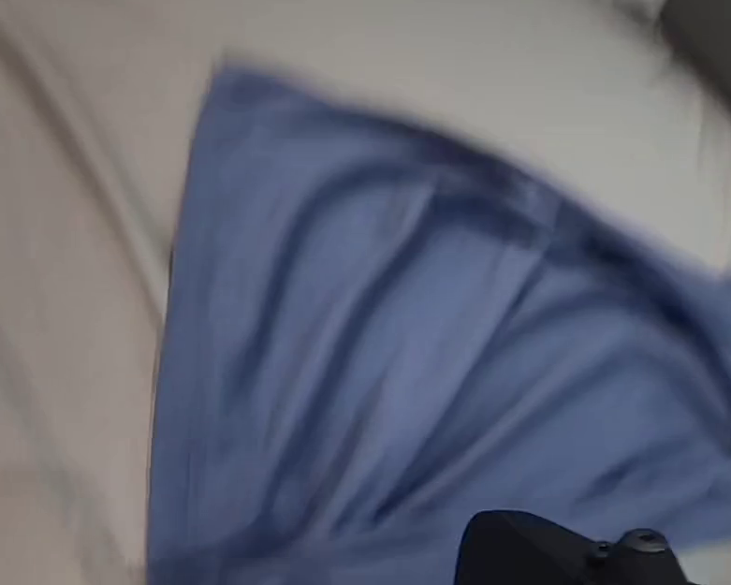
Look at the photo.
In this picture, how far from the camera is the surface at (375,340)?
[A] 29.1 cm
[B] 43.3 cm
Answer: [A] 29.1 cm
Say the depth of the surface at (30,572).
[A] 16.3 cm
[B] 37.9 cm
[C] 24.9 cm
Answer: [A] 16.3 cm
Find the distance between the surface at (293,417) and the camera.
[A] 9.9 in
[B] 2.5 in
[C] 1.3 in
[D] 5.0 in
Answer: [A] 9.9 in
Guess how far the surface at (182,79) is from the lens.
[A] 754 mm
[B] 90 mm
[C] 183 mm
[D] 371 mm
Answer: [D] 371 mm
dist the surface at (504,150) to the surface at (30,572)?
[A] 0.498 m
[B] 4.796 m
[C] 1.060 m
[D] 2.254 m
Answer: [A] 0.498 m
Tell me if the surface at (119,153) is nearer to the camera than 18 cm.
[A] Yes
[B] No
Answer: [B] No
